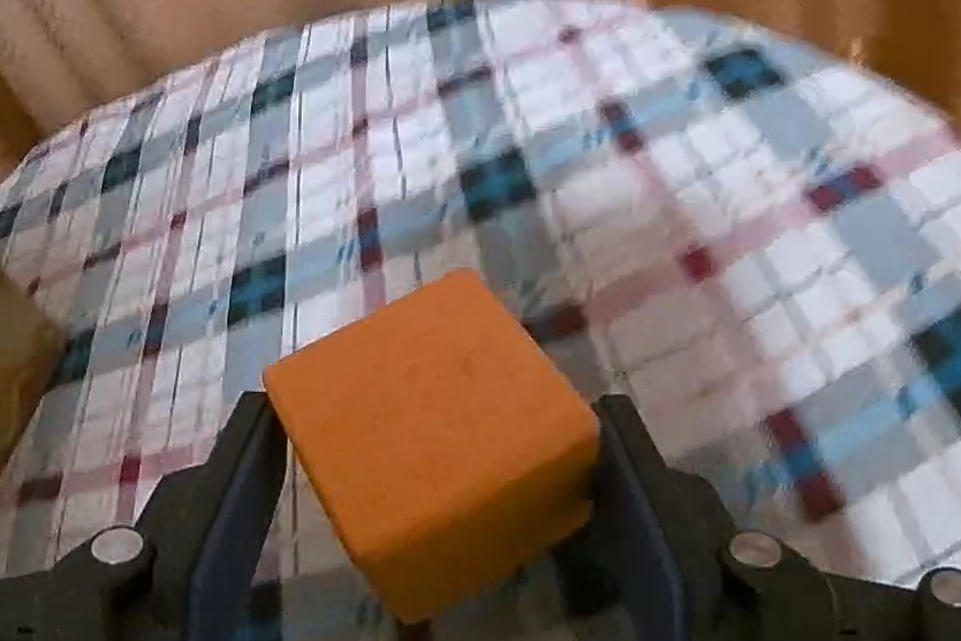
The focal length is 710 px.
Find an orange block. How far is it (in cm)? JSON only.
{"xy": [445, 443], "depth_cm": 9.5}
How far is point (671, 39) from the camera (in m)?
0.216
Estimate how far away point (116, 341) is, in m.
0.228
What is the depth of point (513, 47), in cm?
24.7
